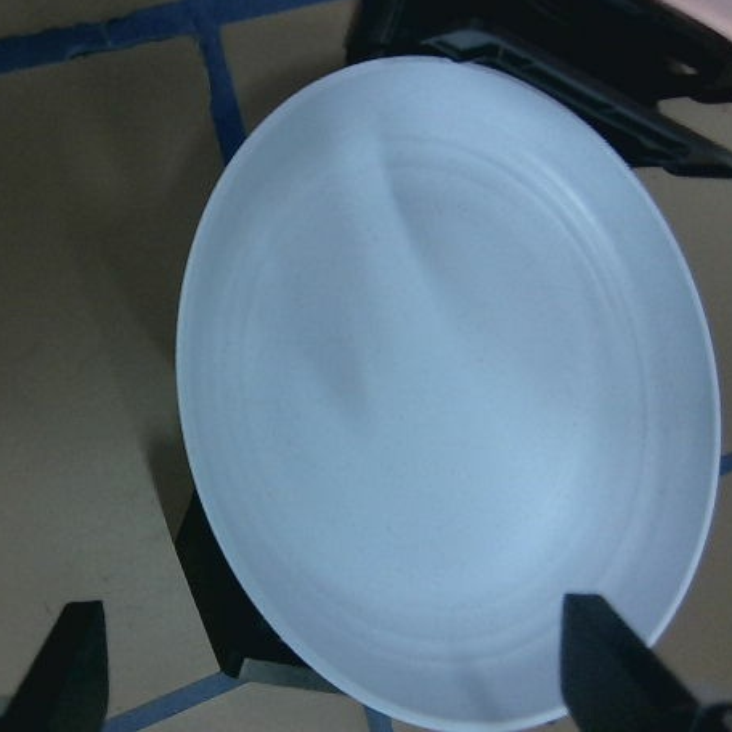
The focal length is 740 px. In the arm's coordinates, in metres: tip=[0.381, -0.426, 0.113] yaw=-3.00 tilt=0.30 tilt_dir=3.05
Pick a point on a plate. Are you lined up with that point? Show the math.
Plate: at (445, 358)
Spot straight below the gripper: (253, 513)
Offset right in the image ~ 0.078 m
Offset up in the image ~ 0.035 m
Image right, in the arm's axes = (cos(yaw), sin(yaw)) = (cos(-3.00), sin(-3.00)) = (-0.990, -0.141)
Image up, in the arm's axes = (-sin(yaw), cos(yaw)) = (0.141, -0.990)
Move = offset right * image right + offset up * image up = 0.078 * (-0.990, -0.141) + 0.035 * (0.141, -0.990) = (-0.072, -0.046) m
Target = tip + move = (0.381, -0.426) + (-0.072, -0.046) = (0.309, -0.472) m
Distance to move = sqrt((-0.072)**2 + (-0.046)**2) = 0.085 m
Lined up (within 0.02 m)? 0.085 >= 0.02, so no
